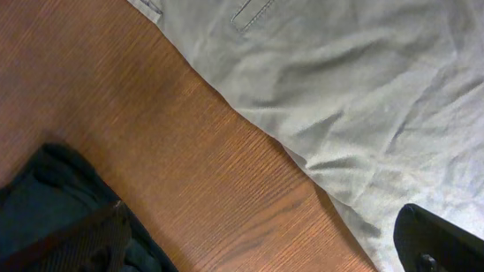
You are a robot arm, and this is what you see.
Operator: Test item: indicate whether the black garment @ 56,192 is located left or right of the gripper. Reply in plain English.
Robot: Compared with the jaws, the black garment @ 56,192 is off to the left.
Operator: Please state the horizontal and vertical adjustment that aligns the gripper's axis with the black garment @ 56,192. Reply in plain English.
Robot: The sideways and vertical offset from the gripper's axis to the black garment @ 56,192 is 7.5 inches to the left and 4.2 inches down.
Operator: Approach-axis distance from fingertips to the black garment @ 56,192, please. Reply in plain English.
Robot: Only counting the approach direction, the black garment @ 56,192 is forward of the fingertip plane by 5.3 inches.
